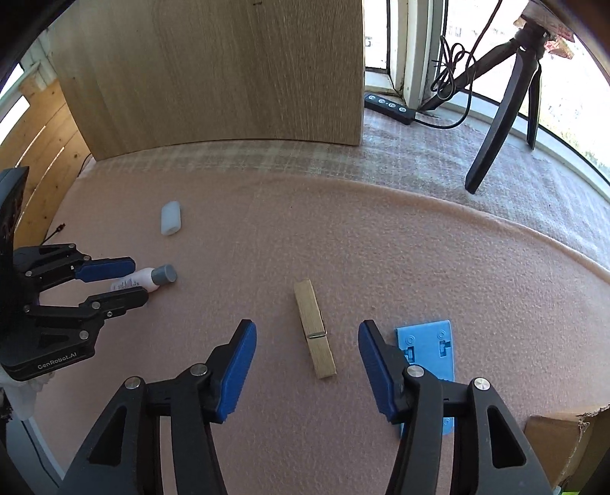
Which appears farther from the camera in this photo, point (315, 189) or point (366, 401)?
point (315, 189)

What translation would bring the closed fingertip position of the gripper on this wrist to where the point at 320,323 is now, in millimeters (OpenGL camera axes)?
(7, 3, -3)

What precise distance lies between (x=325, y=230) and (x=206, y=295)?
99 mm

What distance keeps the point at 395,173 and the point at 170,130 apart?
278 mm

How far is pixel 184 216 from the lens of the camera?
19.7 cm

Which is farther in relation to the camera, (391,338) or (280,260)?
(280,260)

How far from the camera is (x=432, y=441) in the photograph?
0.041m

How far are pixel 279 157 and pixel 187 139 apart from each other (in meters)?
0.144

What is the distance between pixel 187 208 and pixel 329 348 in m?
0.178

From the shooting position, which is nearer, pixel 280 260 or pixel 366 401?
pixel 366 401

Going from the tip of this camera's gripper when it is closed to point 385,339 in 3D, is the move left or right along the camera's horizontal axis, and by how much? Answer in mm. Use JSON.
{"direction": "right", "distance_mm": 48}

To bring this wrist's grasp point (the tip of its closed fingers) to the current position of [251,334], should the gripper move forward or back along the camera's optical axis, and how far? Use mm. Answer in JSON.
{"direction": "back", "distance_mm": 24}

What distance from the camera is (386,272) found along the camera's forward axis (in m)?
0.149

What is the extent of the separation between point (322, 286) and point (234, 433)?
11.8 cm

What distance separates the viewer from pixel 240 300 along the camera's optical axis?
156mm

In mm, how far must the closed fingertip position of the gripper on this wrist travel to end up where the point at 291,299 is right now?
28

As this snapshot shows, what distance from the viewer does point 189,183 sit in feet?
0.705

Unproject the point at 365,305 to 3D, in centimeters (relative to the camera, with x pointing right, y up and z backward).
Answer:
(3.7, -2.6, -14.3)

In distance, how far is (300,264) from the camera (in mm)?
161

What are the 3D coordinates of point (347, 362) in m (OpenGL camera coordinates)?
(0.025, -0.059, -0.131)

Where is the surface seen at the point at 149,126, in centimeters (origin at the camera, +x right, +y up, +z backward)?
(-21.8, 19.2, -23.0)

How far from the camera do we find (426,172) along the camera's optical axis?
178mm

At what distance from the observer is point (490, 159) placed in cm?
14.1

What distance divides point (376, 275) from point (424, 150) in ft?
0.474

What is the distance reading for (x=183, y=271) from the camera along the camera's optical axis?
0.569 feet
